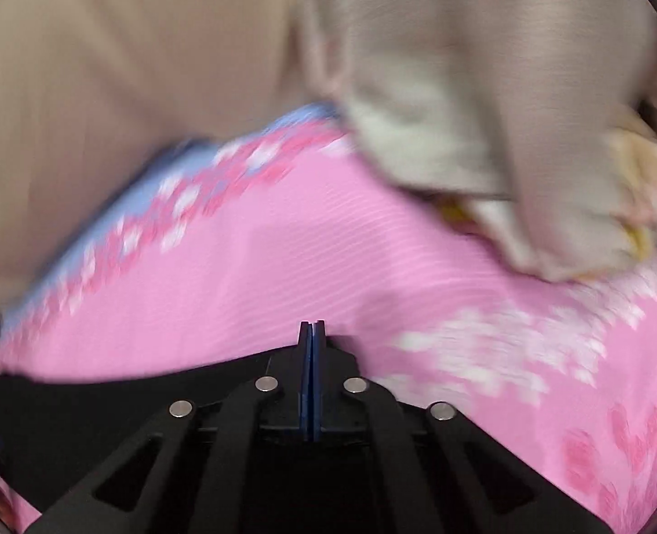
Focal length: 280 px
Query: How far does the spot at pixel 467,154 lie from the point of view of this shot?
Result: 16.5 centimeters
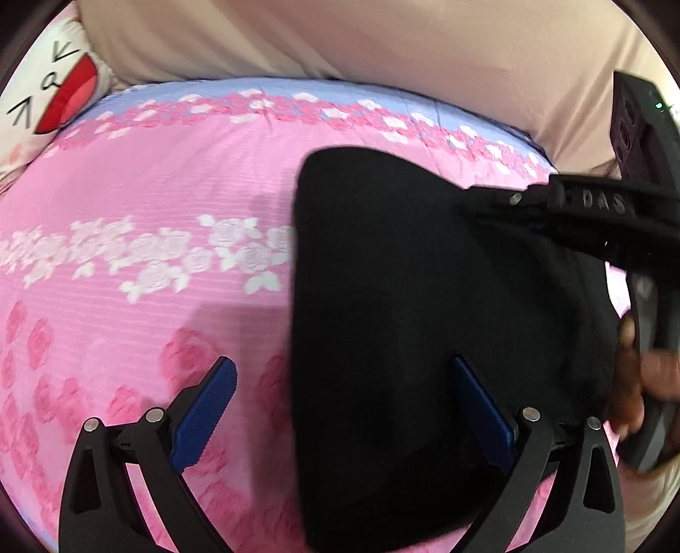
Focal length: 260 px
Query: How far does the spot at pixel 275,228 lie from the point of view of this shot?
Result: 17.7 centimeters
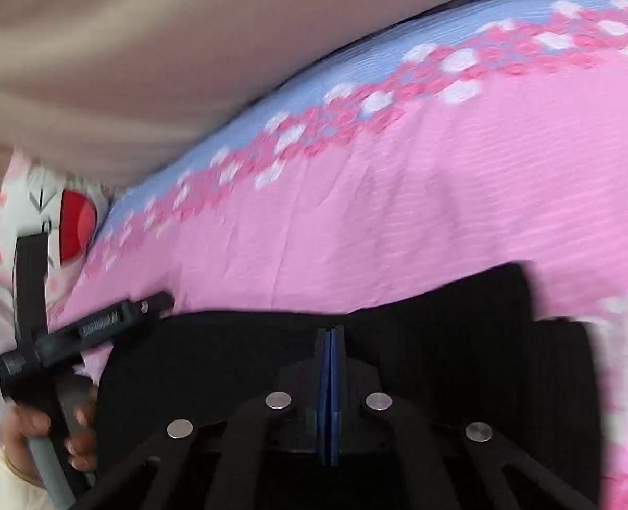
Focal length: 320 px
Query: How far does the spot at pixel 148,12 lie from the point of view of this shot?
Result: 25.6 centimeters
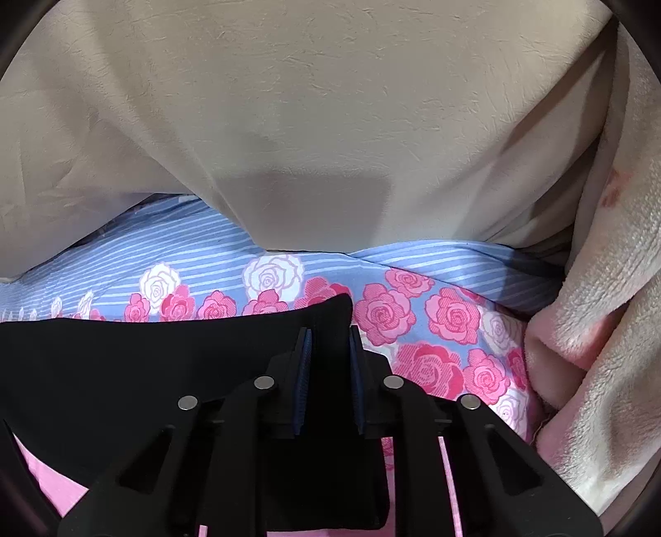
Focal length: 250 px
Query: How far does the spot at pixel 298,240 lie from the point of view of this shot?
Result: 16.5 centimeters
